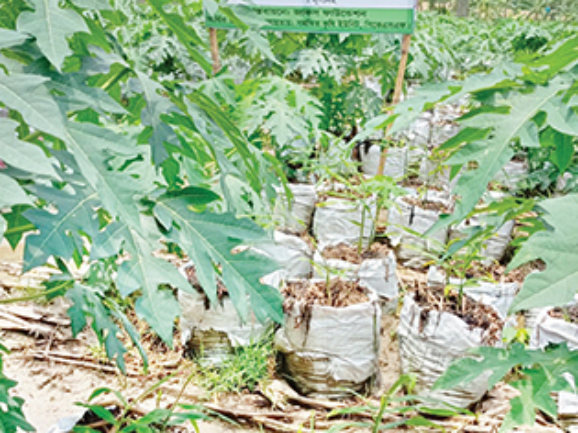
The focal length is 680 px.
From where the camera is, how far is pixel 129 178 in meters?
0.89

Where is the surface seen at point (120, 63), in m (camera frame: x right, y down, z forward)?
(-0.23, -0.21, 0.97)

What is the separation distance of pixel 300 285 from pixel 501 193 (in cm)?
172

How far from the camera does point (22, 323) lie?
10.0ft

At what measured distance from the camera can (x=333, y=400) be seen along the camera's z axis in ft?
8.48

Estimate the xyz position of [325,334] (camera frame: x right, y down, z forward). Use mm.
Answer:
(138, 445, 2500)

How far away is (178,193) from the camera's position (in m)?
1.05

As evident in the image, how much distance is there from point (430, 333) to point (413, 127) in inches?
149

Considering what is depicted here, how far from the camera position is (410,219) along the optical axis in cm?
373

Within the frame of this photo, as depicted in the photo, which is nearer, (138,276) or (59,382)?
(138,276)

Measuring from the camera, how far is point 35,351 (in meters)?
2.90

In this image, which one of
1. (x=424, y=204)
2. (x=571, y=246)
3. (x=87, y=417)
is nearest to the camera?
(x=571, y=246)

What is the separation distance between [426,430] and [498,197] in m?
1.84

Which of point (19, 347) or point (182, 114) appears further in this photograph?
point (19, 347)

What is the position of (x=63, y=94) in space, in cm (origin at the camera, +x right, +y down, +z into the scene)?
(-30, -16, 92)

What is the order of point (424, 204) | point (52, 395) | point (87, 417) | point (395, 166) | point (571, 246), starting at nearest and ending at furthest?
point (571, 246) < point (87, 417) < point (52, 395) < point (424, 204) < point (395, 166)

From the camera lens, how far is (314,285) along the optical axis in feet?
8.75

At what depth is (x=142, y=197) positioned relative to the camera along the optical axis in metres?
1.03

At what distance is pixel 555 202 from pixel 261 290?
44 centimetres

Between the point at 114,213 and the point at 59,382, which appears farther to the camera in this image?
the point at 59,382

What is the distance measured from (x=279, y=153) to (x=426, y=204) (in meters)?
0.90

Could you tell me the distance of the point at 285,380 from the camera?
8.83 ft

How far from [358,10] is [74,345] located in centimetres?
200
